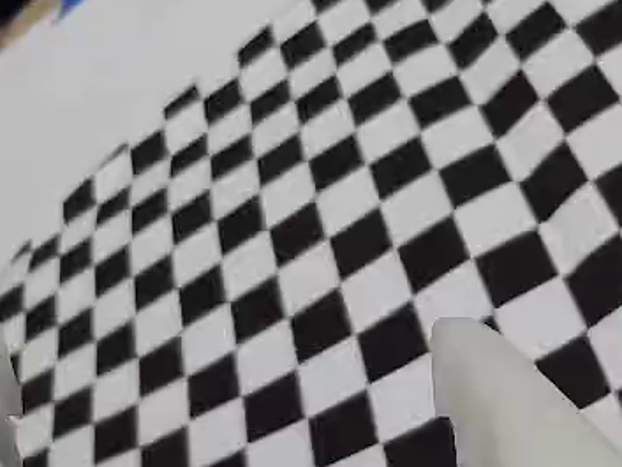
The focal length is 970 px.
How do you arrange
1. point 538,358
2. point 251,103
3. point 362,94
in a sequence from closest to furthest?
point 538,358
point 362,94
point 251,103

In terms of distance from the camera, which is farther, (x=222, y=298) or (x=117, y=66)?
(x=117, y=66)

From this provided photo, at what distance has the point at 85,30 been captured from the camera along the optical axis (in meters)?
0.543

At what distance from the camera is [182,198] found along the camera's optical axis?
37.4cm

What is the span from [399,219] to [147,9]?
267mm

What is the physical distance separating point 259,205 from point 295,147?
27 millimetres

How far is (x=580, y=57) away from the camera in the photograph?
28.6 cm

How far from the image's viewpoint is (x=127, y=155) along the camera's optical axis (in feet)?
1.382

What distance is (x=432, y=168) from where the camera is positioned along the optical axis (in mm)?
300

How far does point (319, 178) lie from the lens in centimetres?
33.0

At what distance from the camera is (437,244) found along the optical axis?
280 millimetres

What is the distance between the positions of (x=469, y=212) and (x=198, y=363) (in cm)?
10.2

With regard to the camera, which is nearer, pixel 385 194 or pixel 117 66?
pixel 385 194

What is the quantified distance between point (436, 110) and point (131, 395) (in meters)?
0.141

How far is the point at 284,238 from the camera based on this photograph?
32.2cm

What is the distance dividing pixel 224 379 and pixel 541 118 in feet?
0.415

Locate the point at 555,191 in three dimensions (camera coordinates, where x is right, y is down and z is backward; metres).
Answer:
(0.069, -0.012, -0.266)

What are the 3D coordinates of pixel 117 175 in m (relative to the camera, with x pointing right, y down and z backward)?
(-0.085, -0.025, -0.417)

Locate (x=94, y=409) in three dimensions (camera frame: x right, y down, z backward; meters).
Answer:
(-0.076, 0.062, -0.328)

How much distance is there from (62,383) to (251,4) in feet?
0.643

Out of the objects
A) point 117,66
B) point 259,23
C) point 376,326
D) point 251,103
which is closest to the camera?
point 376,326

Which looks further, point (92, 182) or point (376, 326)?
point (92, 182)

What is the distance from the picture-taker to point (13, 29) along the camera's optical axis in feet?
2.058
